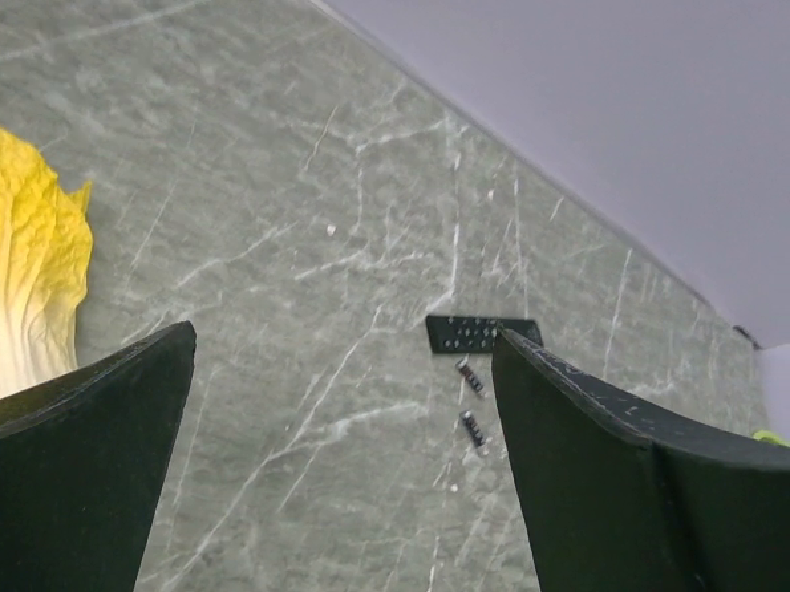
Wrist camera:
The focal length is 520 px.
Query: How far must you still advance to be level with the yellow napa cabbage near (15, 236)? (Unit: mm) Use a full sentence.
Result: The yellow napa cabbage near (15, 236) lies ahead of the gripper tips, along the gripper axis, by 102 millimetres.
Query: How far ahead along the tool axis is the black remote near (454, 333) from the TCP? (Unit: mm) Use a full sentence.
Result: Ignoring sideways offset, the black remote near (454, 333) is ahead of the fingertips along the gripper's axis by 200 millimetres.
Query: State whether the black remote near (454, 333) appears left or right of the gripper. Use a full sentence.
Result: From the hand's current position, the black remote near (454, 333) is to the right.
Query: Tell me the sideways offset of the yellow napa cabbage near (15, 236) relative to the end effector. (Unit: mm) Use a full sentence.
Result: The off-center distance of the yellow napa cabbage near (15, 236) from the gripper centerline is 176 millimetres left.
